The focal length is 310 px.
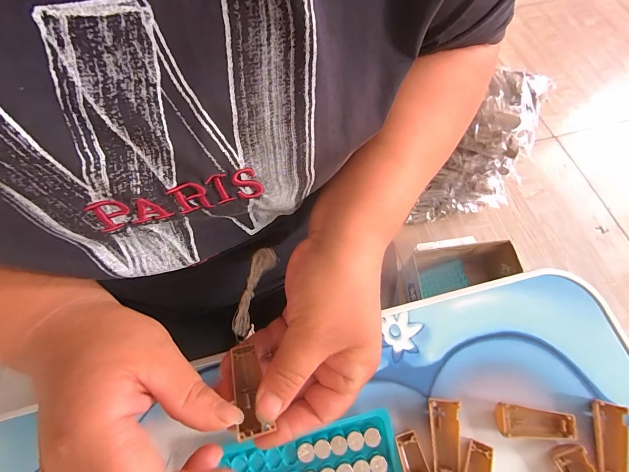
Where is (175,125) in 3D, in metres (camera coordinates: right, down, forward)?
(-0.063, -0.050, 0.141)

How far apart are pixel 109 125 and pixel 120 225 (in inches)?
2.24

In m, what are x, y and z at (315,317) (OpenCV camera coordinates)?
(0.000, 0.044, 0.166)

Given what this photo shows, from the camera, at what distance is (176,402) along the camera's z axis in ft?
0.515

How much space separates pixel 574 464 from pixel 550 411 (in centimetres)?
3.3

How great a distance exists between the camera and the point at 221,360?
0.202 m

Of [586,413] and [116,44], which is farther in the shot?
[586,413]

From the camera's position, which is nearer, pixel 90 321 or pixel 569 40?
pixel 90 321

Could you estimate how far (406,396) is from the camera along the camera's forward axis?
0.229 meters

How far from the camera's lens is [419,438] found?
21.6 centimetres

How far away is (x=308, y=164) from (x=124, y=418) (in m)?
0.148

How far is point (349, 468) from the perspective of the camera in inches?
8.17

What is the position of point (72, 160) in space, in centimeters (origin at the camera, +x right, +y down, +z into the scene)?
(-10.4, -3.2, 13.4)

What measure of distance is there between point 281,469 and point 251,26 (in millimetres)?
259

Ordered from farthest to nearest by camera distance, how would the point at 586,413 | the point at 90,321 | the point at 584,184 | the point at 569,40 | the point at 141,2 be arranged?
the point at 569,40
the point at 584,184
the point at 586,413
the point at 90,321
the point at 141,2

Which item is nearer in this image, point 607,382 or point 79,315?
point 79,315

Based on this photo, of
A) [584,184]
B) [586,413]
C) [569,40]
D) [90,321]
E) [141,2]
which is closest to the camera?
[141,2]

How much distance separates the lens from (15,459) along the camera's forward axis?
0.717 feet

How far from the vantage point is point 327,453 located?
21.1 centimetres

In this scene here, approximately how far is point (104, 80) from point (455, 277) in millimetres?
790

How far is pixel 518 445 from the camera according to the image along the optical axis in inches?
8.51

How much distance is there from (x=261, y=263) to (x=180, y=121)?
0.400 ft

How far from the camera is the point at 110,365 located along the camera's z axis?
146mm
